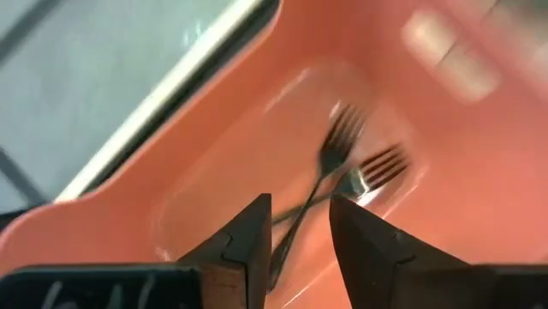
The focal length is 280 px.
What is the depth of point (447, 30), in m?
0.243
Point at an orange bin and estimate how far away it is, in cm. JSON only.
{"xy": [398, 57], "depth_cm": 24.5}
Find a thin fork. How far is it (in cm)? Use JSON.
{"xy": [345, 131], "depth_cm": 24.4}
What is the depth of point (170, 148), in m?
0.202
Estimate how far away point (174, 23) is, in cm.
113.7
